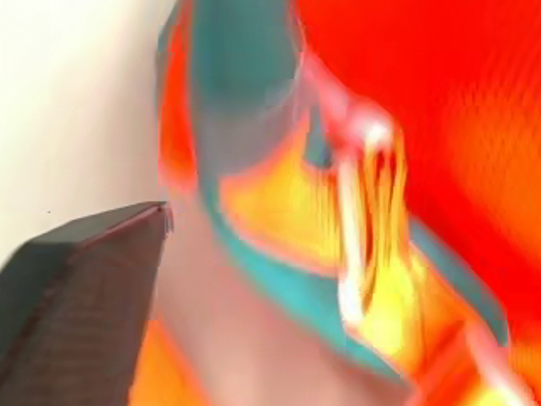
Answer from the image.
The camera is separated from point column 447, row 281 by 15.5 cm.
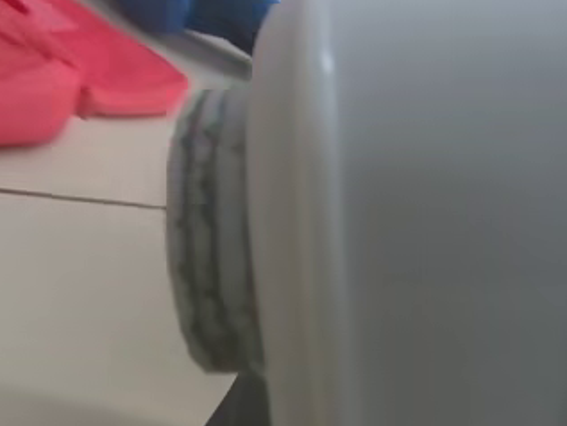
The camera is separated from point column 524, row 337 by 5.0 cm.
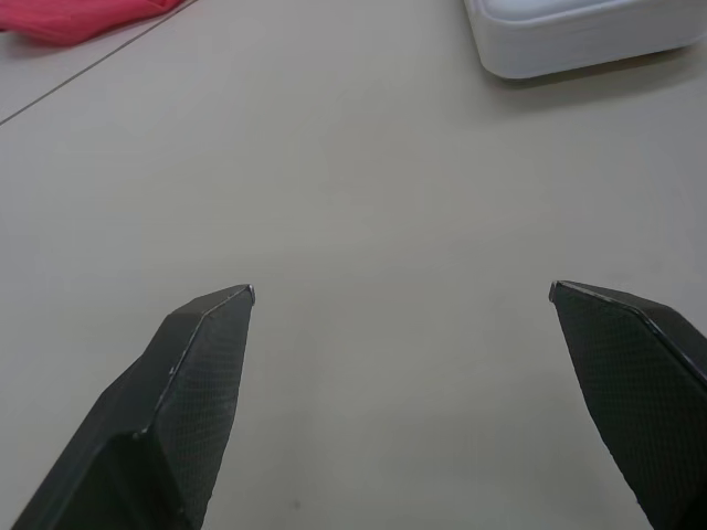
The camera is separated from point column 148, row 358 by 6.4 cm.
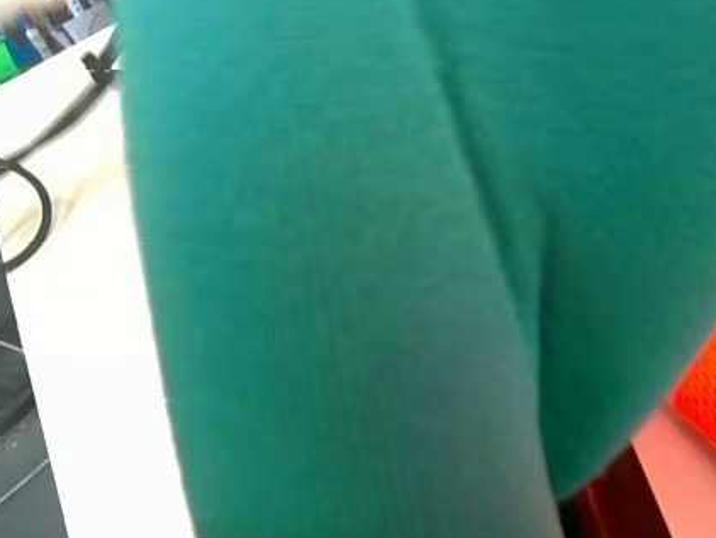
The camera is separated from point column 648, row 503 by 6.3 cm.
